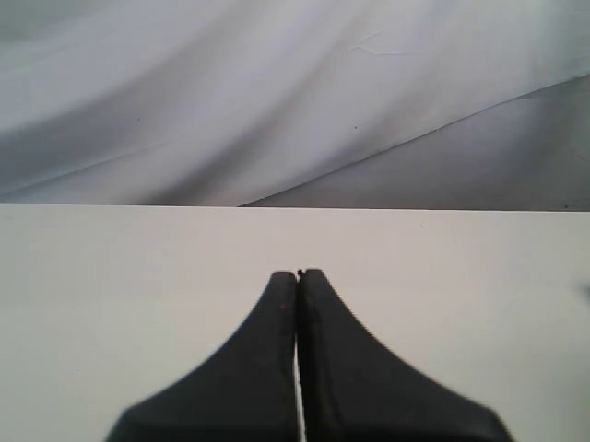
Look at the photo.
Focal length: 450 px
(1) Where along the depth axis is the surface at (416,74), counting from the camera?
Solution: Approximately 35.7 in
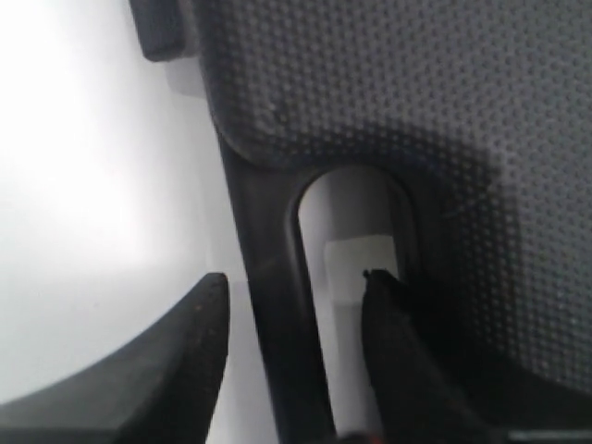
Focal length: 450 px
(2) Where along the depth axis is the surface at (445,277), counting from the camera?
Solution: Approximately 3.5 in
